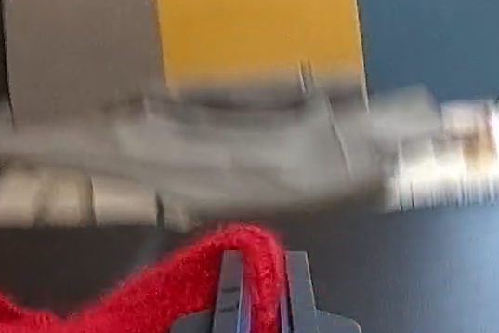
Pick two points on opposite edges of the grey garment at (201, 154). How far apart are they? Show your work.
Real size ~ 62.8 cm
Endpoints: (64, 168), (442, 130)
Size in the image = sqrt((442 - 64)**2 + (168 - 130)**2) = 380 px
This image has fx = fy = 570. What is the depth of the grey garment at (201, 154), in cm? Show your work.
Distance = focal length * real size / size in the image = 570 * 62.8 / 380 = 94.2 cm
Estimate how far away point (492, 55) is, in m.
1.03
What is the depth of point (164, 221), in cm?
58.0
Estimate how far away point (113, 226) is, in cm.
58.5
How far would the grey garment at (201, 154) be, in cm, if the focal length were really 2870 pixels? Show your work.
Distance = focal length * real size / size in the image = 2870 * 62.8 / 380 = 474.3 cm
